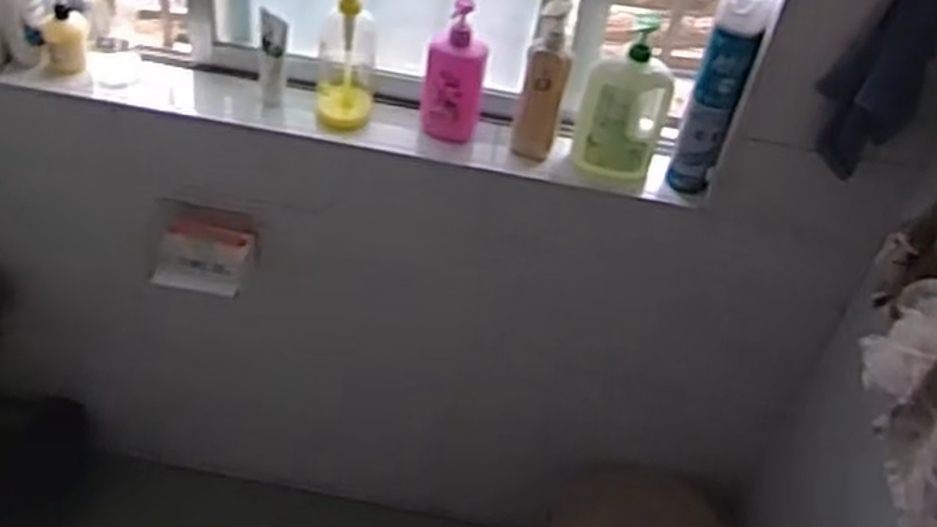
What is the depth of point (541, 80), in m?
1.478
